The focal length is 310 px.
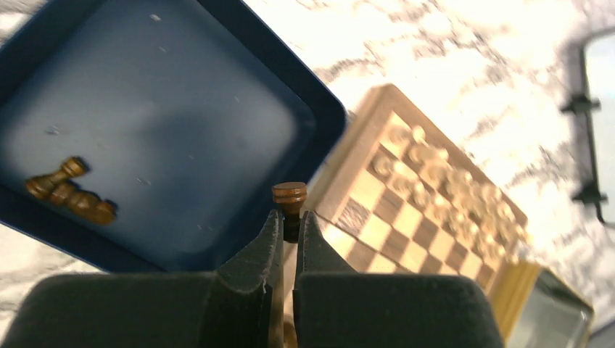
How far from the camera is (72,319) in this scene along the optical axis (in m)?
0.03

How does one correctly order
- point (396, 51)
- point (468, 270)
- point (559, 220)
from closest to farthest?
point (396, 51)
point (468, 270)
point (559, 220)

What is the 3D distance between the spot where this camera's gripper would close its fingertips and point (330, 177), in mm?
138

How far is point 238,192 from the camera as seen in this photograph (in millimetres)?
269

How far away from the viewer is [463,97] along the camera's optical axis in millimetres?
372

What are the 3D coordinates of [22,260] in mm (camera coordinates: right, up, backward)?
(-197, -57, -213)

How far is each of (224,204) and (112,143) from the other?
94 mm

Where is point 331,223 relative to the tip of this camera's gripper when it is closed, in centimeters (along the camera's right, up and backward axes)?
(2.6, -2.3, -13.5)

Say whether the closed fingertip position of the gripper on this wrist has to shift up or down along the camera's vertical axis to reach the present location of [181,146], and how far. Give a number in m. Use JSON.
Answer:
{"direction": "up", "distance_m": 0.044}

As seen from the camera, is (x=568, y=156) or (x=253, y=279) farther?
(x=568, y=156)

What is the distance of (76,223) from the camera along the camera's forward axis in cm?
21.6

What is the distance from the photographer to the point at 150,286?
1.30 inches

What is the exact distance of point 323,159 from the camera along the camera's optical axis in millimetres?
245

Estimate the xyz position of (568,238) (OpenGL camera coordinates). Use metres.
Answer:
(0.424, -0.101, -0.511)

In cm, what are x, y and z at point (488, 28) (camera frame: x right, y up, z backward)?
(21.6, 18.1, -37.8)

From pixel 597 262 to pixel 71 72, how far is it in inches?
31.42

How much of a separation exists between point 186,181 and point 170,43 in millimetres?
105

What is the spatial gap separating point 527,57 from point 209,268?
1.539 ft

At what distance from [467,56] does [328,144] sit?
23.6cm

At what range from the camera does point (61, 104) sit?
210 millimetres

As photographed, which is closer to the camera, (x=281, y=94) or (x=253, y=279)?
(x=253, y=279)

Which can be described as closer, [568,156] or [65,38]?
[65,38]

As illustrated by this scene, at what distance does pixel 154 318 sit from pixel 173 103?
0.24 m

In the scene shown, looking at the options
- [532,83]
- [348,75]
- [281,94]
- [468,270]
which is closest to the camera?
[281,94]

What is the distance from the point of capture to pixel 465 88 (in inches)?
14.67

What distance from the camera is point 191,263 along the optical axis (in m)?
0.26

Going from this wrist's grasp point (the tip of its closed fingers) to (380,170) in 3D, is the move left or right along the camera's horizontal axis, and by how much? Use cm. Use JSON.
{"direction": "right", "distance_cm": 7.3}
